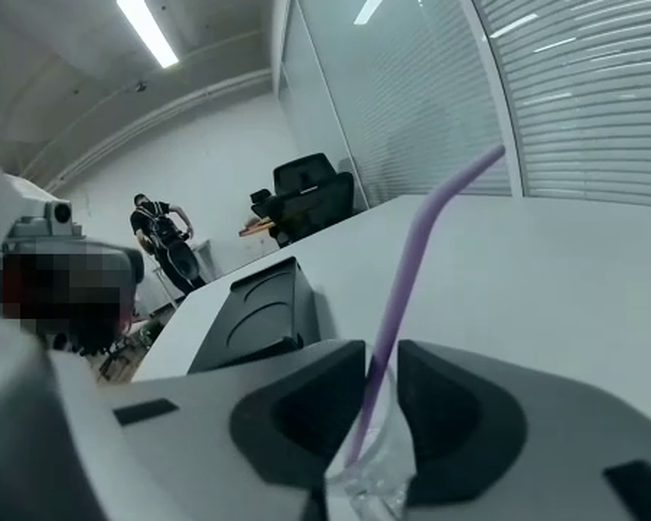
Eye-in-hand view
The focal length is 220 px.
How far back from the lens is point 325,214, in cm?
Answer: 125.3 cm.
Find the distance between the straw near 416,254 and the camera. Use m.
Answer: 0.092 m.
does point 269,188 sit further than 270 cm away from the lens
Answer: Yes.
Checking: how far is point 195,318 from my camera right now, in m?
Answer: 0.575 m.
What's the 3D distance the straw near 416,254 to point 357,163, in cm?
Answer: 137.0 cm.
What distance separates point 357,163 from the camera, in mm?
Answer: 1305 mm.
